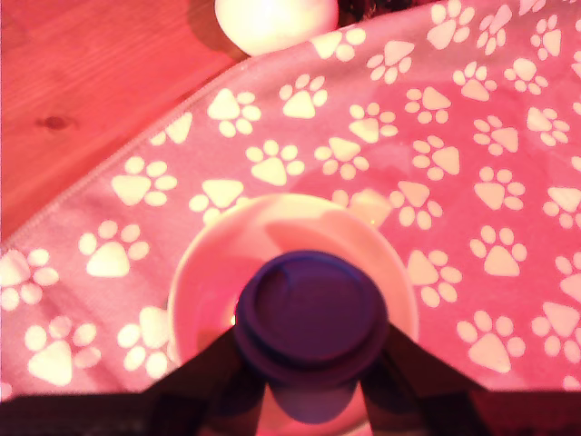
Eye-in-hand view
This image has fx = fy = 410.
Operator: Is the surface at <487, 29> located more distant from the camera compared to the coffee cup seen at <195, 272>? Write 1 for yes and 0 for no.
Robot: 1
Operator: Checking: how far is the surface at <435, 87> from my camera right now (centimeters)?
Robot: The distance from the camera to the surface at <435, 87> is 28.8 cm.
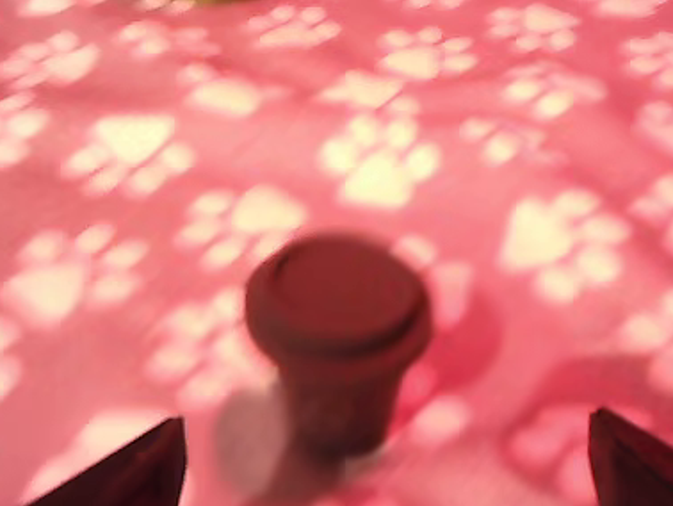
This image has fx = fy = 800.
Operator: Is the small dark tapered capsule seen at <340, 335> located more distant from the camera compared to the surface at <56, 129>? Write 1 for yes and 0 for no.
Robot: 0
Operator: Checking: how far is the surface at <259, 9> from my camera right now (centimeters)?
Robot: The distance from the camera to the surface at <259, 9> is 30.1 cm.
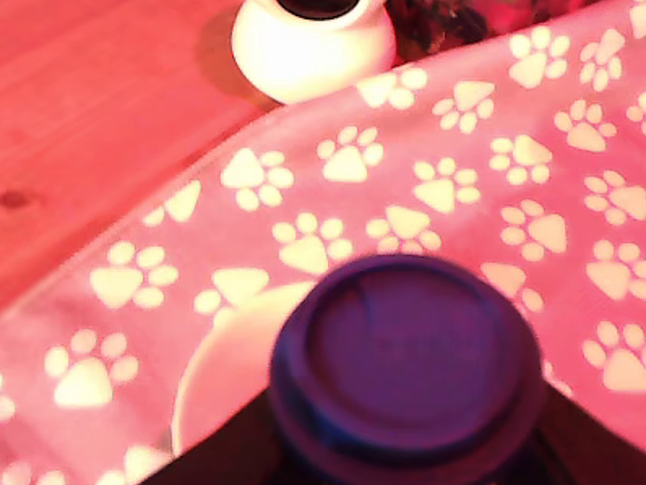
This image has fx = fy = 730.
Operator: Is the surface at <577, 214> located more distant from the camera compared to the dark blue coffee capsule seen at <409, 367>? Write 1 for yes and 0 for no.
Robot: 1
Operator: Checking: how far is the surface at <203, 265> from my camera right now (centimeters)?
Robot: The distance from the camera to the surface at <203, 265> is 31.7 cm.
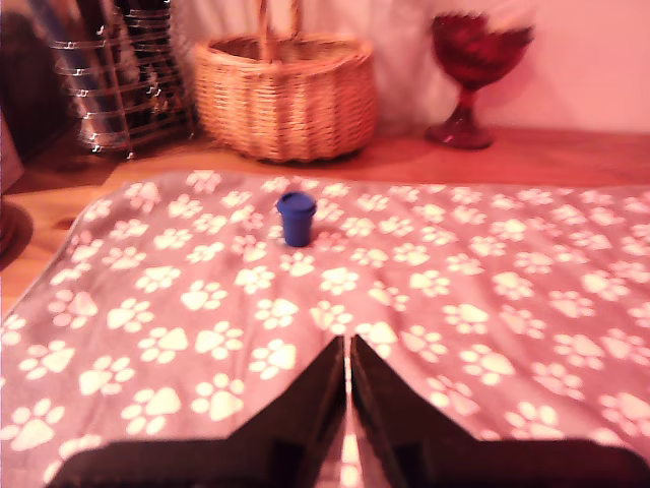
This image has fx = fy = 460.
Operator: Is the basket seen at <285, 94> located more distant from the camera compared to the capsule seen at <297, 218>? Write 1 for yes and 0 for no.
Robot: 1
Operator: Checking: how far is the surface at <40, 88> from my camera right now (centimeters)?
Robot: The distance from the camera to the surface at <40, 88> is 57.3 cm.
